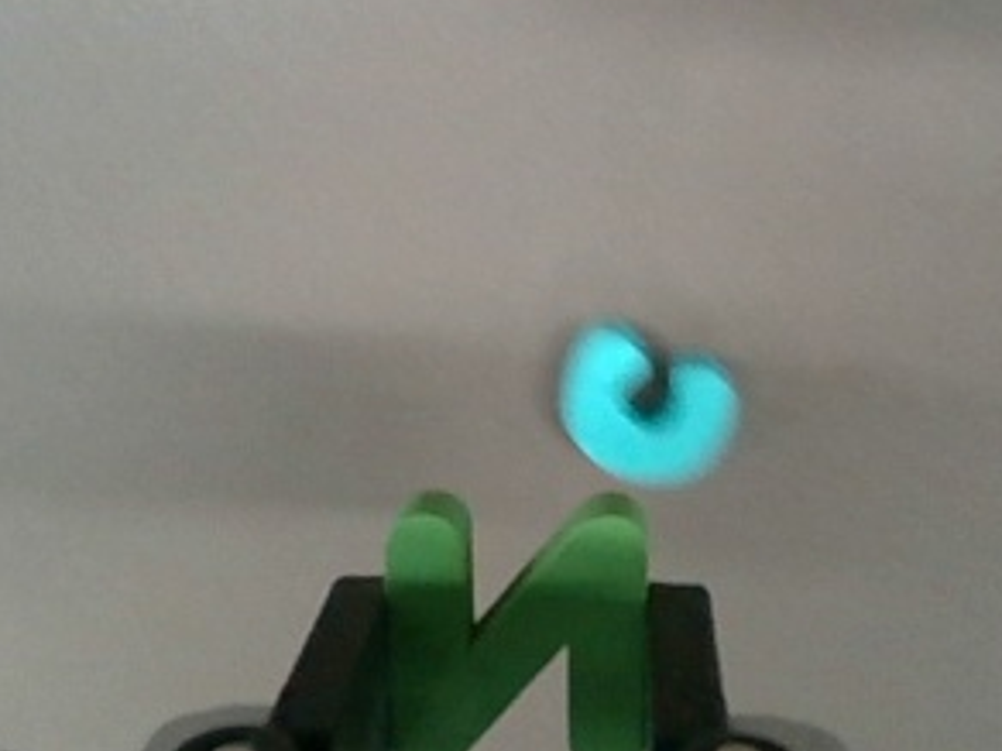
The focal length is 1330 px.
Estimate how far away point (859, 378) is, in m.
0.21
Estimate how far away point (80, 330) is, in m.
0.21
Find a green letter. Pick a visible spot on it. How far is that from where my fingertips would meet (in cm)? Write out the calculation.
Where the fingertips would meet: at (517, 695), depth ≈ 16.4 cm
Green letter: at (578, 598), depth ≈ 14.7 cm
Ahead = object depth − fingertip depth = 14.7 − 16.4 = -1.7 cm
Right of the fingertips ≈ 0.8 cm
Down from the fingertips ≈ -1.8 cm
Total distance = √(ahead² + right² + down²) = √((-1.7)² + 0.8² + (-1.8)²) = 2.6 cm
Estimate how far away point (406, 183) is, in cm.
20.5
